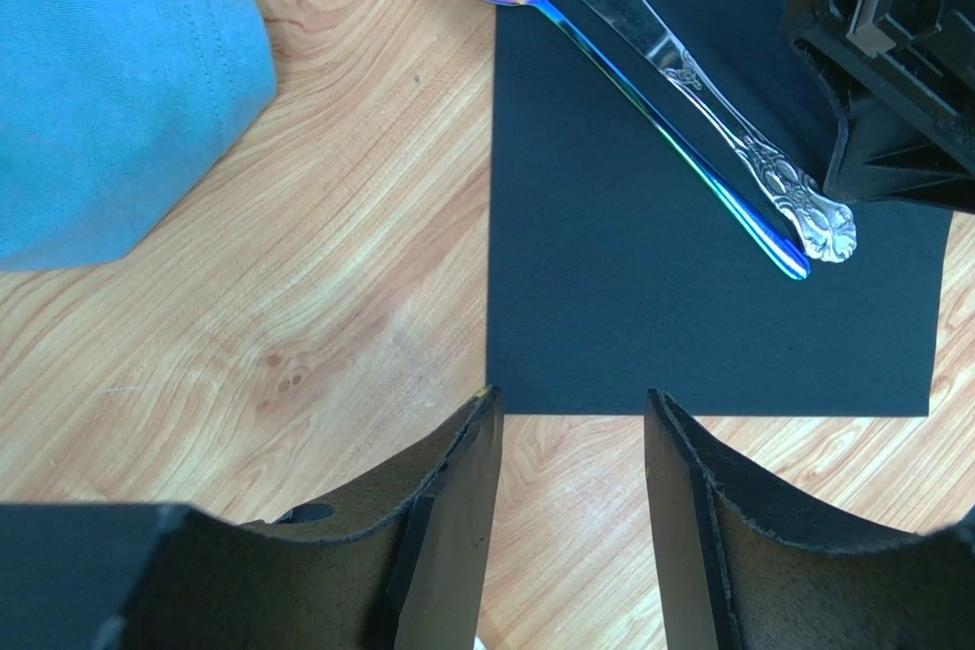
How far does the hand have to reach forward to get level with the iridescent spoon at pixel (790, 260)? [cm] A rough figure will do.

10 centimeters

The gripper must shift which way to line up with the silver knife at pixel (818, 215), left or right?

Right

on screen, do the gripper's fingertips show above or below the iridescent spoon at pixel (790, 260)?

Below

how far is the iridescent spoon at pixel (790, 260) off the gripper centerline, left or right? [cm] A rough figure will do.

9 centimeters to the right

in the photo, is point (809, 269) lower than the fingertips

No

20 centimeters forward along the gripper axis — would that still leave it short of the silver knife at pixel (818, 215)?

No

